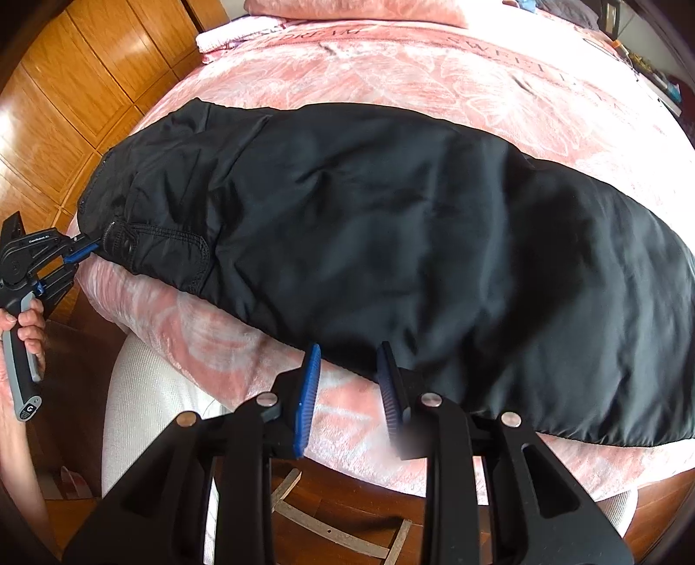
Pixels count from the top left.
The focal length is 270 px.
[request] Depth-wise, which is further back, the pink bedcover located at (391, 65) or the point at (307, 140)?
[reply] the pink bedcover located at (391, 65)
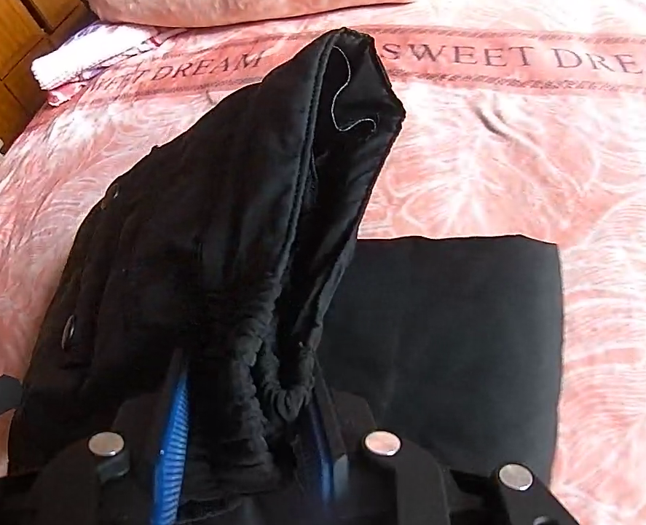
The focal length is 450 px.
[request] Depth-wise, which is further back, the point at (222, 50) or the folded pink-white cloth located at (88, 58)?
[reply] the folded pink-white cloth located at (88, 58)
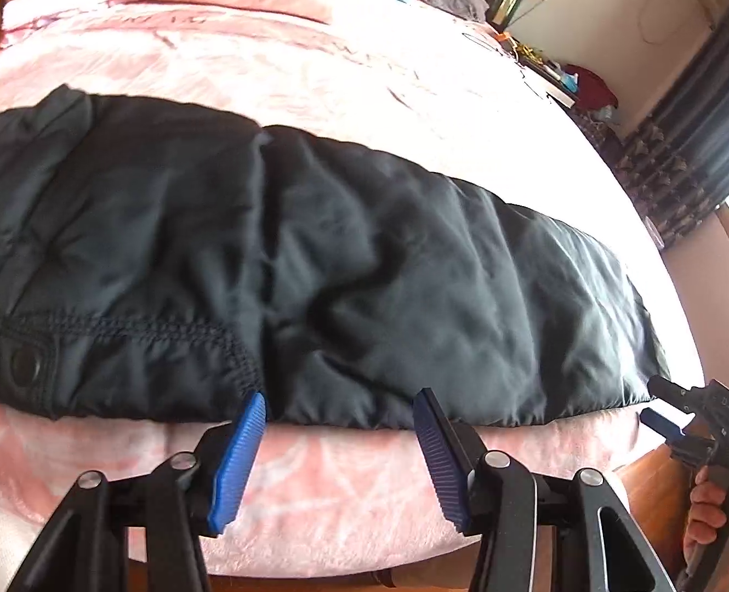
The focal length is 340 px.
[request] Depth-wise, which is further back, the plush pink-and-white mottled blanket located at (284, 61) or the black pants located at (251, 263)?
[reply] the plush pink-and-white mottled blanket
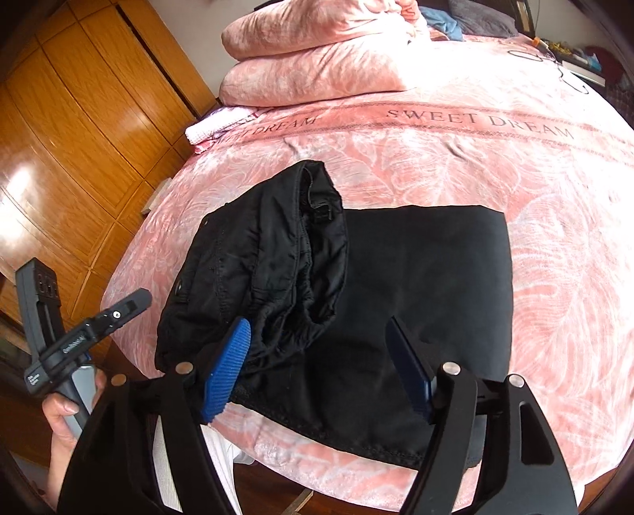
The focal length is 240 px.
[request] Depth-wise, which is further back, the point at (154, 389) or the black pants located at (416, 301)?
[reply] the black pants located at (416, 301)
